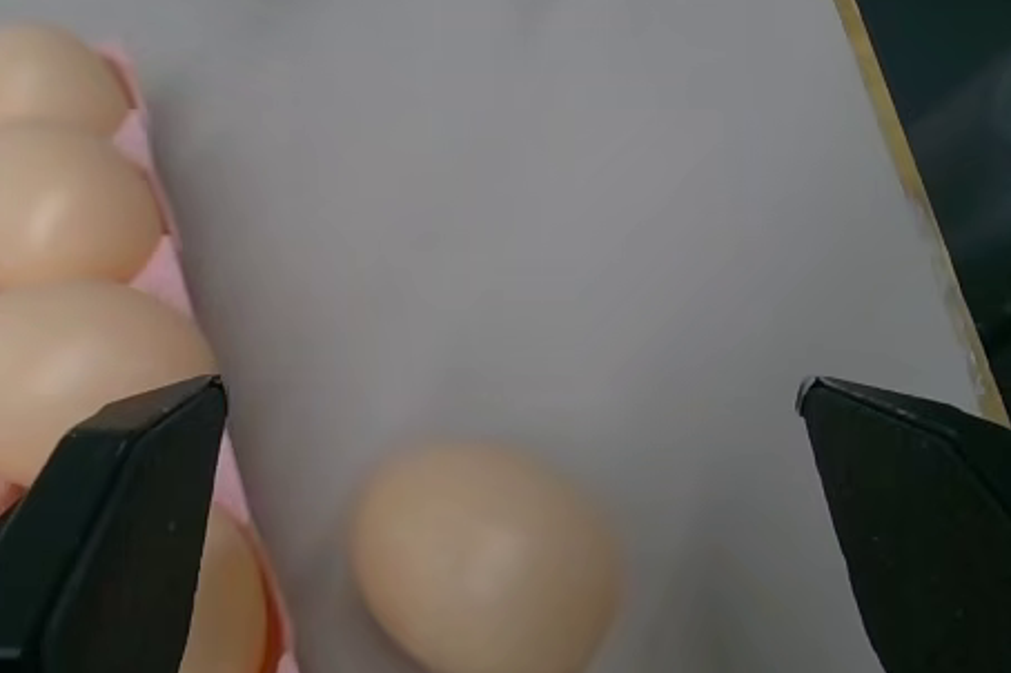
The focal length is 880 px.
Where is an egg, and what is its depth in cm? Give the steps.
Pixel: (484, 560)
Edges: (364, 495), (602, 638)
Size in the image = sqrt((602 - 364)**2 + (638 - 495)**2) = 278 px
Real size ~ 4.3 cm
Distance = focal length * real size / size in the image = 880 * 4.3 / 278 = 13.6 cm
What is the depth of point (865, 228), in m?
0.185
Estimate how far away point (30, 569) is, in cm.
6.3
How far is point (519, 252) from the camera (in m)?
0.194
